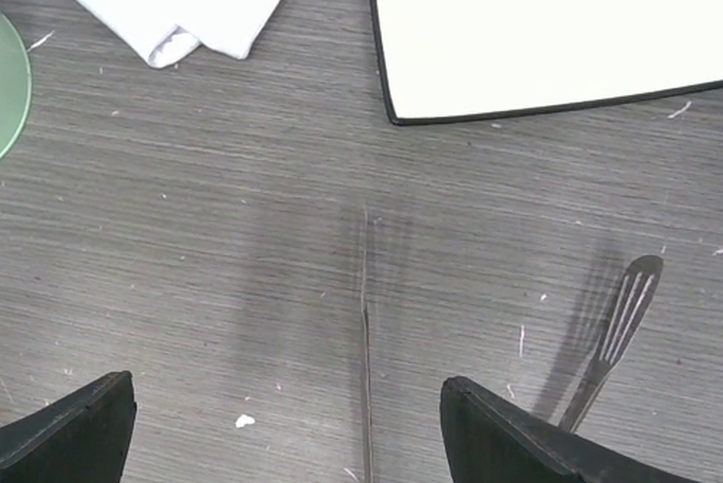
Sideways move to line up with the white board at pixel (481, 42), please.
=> 3.7 inches to the right, roughly.
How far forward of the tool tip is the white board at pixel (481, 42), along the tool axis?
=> 7.6 inches forward.
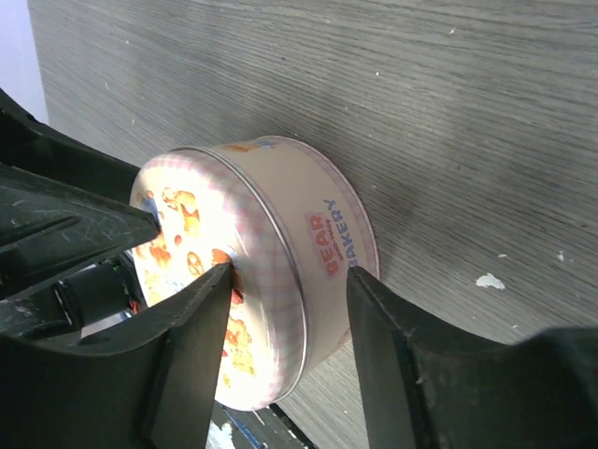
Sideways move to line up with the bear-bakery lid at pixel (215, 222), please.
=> 1.1 inches to the left, roughly.
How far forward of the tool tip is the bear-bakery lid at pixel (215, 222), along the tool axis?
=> 0.5 inches forward.
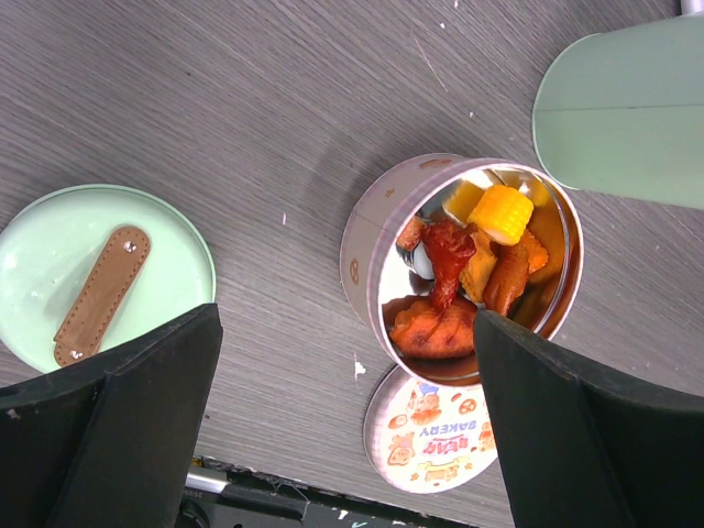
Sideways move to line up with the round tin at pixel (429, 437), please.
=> 2.4 inches to the right, roughly.
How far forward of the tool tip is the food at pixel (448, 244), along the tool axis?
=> 3.4 inches forward.
